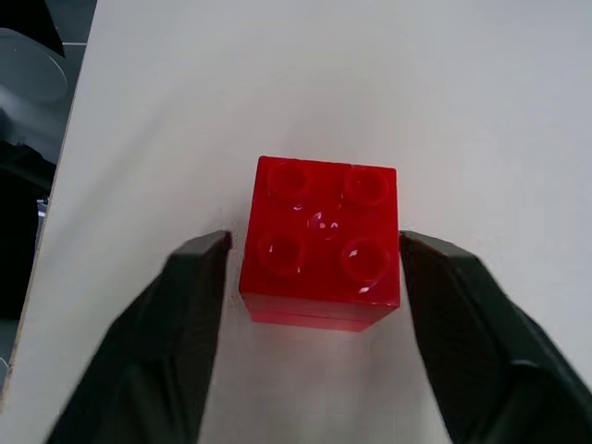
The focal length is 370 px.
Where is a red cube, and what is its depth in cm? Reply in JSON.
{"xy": [321, 259], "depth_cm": 8.2}
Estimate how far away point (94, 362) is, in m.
0.063
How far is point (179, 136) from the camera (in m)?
0.136
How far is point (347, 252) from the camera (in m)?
0.080
